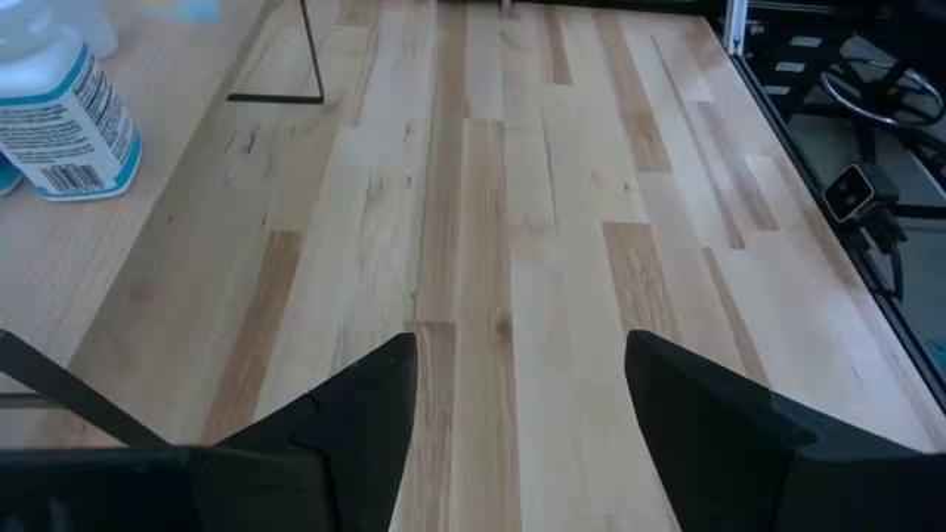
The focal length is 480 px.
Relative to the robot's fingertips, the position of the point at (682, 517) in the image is lower.
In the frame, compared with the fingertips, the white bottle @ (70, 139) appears higher.
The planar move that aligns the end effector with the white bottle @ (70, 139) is 7.1 in to the left and 1.6 in up.
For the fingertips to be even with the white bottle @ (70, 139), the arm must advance 4.2 in.
